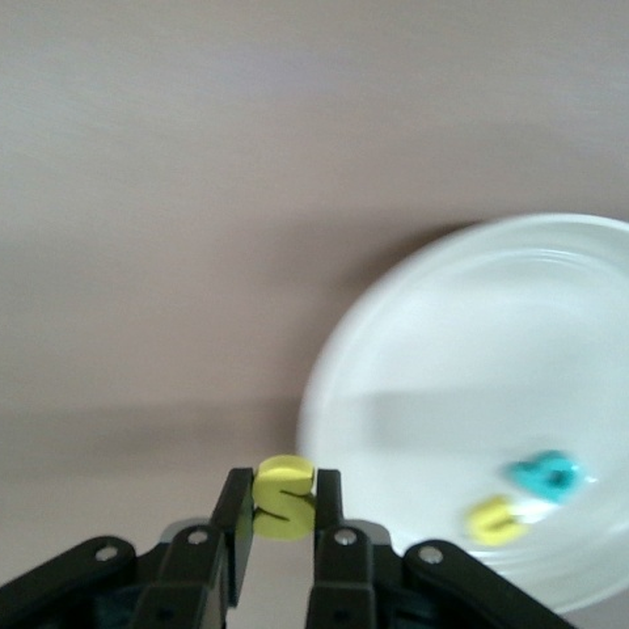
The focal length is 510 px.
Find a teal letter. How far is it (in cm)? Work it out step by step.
Location: (545, 473)
Endpoints: (523, 461), (576, 488)
Span in pixels = √((576 - 523)² + (488 - 461)²) = 59 px
True span ≈ 3.0 cm
Depth = focal length · true span / span in pixels = 510 · 3.0 / 59 = 25.9 cm
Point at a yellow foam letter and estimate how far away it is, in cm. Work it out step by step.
Location: (285, 495)
Endpoints: (283, 455), (283, 539)
Span in pixels = 539 - 455 = 84 px
True span ≈ 2.5 cm
Depth = focal length · true span / span in pixels = 510 · 2.5 / 84 = 15.2 cm
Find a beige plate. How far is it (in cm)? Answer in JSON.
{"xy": [527, 406], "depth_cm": 24.0}
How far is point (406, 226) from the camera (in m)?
0.22
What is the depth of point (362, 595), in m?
0.09
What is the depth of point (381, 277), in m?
0.22
